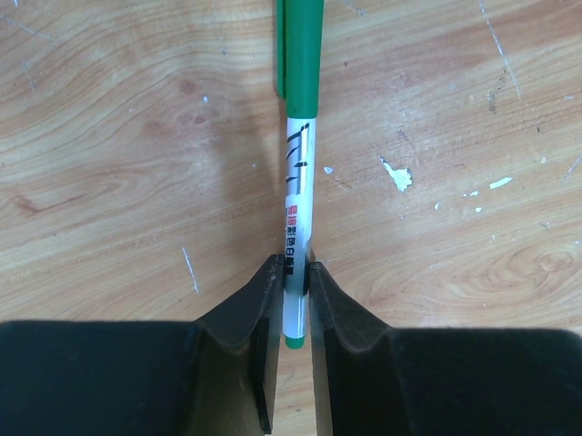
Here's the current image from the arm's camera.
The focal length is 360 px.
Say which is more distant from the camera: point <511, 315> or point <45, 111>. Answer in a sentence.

Point <511, 315> is deeper.

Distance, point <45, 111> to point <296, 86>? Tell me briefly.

roughly 3.5 inches

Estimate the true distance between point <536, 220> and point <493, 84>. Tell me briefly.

Straight line: 2.4 inches.

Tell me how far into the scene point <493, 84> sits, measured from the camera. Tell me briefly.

About 5.0 inches.

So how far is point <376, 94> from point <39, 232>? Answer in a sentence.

That's roughly 5.5 inches.

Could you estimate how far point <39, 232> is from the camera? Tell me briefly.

Close to 5.5 inches.

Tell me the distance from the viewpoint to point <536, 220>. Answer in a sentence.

It's 5.9 inches away.

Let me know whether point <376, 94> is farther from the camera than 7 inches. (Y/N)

N

